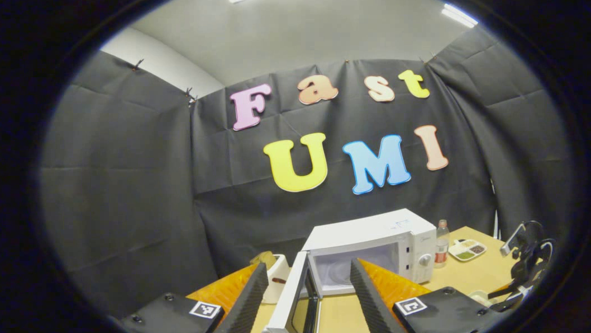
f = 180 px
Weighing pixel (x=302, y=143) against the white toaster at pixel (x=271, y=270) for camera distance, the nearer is the white toaster at pixel (x=271, y=270).
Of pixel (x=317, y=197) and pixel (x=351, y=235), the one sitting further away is pixel (x=317, y=197).
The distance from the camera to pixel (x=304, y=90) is 115.4 centimeters.
